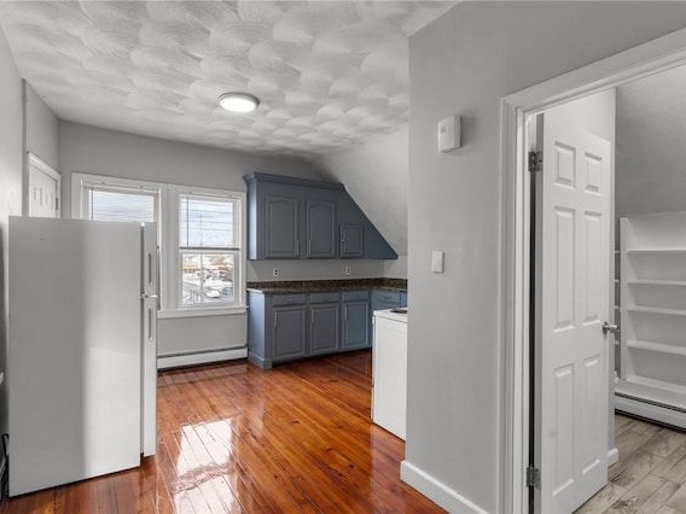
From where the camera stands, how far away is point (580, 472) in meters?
2.08

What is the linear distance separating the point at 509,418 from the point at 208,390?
9.66ft

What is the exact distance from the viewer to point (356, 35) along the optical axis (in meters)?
2.36

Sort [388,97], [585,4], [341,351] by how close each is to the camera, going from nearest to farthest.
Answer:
1. [585,4]
2. [388,97]
3. [341,351]

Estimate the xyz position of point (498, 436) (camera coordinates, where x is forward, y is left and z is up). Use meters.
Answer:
(1.83, -0.70, -0.81)

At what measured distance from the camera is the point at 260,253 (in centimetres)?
480

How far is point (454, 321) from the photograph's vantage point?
6.76 feet

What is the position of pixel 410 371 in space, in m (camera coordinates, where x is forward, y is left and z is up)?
(2.35, -0.39, -0.66)

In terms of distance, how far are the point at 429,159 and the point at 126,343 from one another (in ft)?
6.88

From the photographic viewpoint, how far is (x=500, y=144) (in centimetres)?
183

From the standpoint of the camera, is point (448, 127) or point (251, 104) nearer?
point (448, 127)

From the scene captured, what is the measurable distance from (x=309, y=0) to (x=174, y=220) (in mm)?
3173

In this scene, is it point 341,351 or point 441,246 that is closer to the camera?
point 441,246

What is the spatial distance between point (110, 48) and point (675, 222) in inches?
172

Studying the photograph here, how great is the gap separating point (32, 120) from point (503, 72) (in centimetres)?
335

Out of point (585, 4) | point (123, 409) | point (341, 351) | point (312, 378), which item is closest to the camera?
point (585, 4)

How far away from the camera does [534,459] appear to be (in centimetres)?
188

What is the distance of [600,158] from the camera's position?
2174 millimetres

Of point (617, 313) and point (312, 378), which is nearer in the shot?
point (617, 313)

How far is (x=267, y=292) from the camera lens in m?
4.64

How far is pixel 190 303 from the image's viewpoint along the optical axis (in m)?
4.68

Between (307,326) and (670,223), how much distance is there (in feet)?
12.1

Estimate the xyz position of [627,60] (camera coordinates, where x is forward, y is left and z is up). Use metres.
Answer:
(1.37, -0.96, 0.66)
